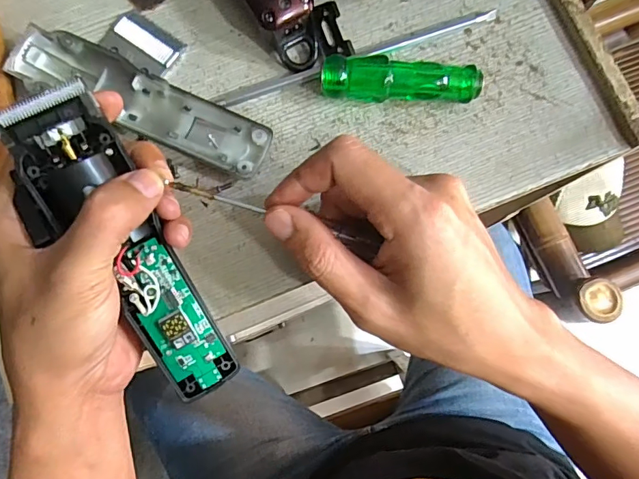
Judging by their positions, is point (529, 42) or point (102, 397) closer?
point (102, 397)

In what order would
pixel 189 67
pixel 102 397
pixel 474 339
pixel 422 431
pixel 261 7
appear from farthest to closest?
pixel 422 431 > pixel 189 67 > pixel 261 7 > pixel 102 397 > pixel 474 339

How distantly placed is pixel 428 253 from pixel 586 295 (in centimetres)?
61.8

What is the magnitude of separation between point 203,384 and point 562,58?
286 millimetres

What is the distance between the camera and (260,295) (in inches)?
10.67

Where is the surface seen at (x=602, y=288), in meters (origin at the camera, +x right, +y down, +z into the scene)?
(0.415, 0.073, 0.692)

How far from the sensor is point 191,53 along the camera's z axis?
0.293 m

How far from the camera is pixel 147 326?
235 mm

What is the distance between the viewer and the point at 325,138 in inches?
11.24

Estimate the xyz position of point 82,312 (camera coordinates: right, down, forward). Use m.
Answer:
(-0.102, 0.032, 0.200)

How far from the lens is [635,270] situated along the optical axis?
0.875 metres

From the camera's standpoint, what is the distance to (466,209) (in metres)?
0.214

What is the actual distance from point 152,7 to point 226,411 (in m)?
0.457

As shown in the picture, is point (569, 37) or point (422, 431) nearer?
point (569, 37)

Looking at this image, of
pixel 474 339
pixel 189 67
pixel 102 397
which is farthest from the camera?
pixel 189 67

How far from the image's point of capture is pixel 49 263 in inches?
7.90

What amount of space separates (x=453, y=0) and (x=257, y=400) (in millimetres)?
490

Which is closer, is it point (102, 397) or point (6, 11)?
point (102, 397)

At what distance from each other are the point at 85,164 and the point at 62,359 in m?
0.087

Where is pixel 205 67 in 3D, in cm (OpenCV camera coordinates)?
(-7.2, -10.8, 29.2)

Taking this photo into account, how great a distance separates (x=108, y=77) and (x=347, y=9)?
155 mm

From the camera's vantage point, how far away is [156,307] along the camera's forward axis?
0.235 metres

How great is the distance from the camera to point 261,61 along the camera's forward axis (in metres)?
0.293
